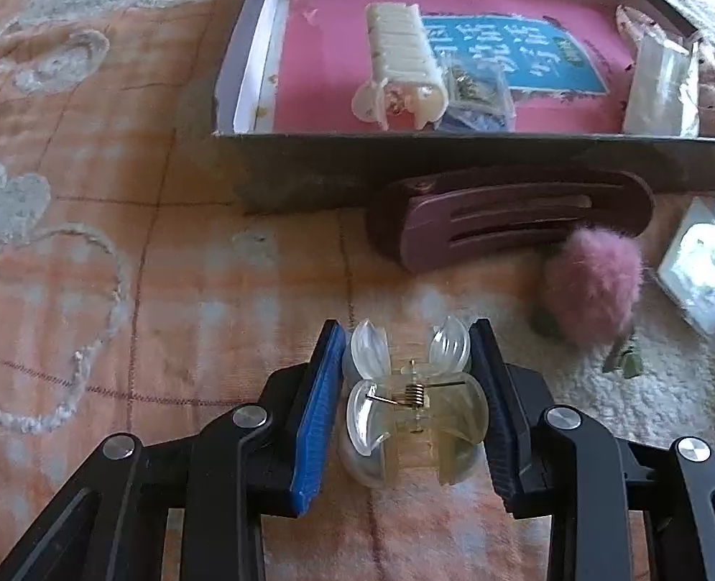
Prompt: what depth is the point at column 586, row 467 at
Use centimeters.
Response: roughly 6.4 cm

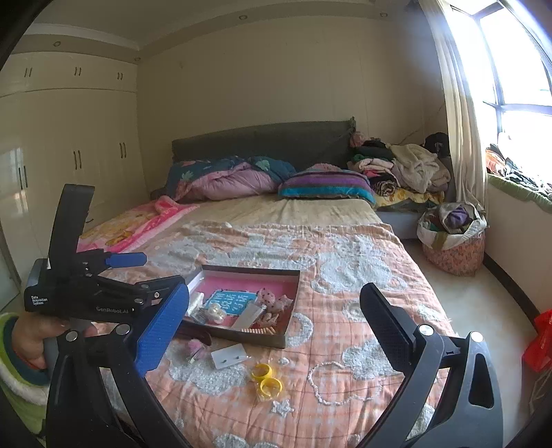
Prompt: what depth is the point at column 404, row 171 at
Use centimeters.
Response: roughly 147.2 cm

